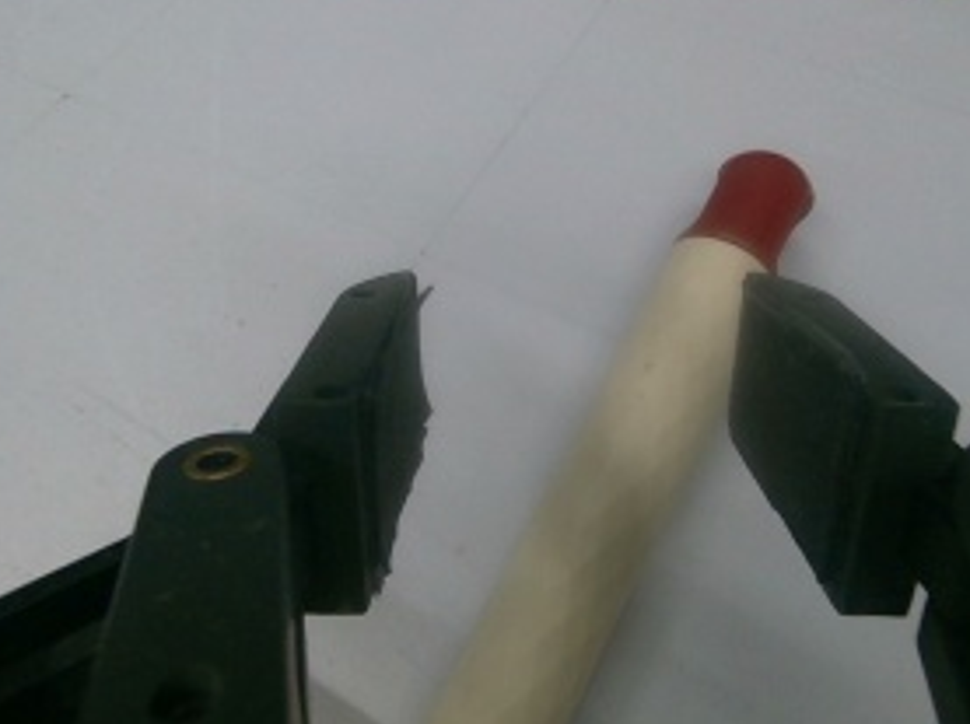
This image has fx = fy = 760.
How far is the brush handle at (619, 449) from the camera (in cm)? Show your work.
Real span ≈ 2.2 cm
Opposite edges: (582, 430), (688, 485)
Span in pixels = √((688 − 582)² + (485 − 430)²) = 119 px
Distance from the camera = focal length × real span / span in pixels = 760 × 2.2 / 119 = 14.1 cm
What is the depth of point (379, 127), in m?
0.205
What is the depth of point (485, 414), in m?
0.162
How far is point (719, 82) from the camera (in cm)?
20.9
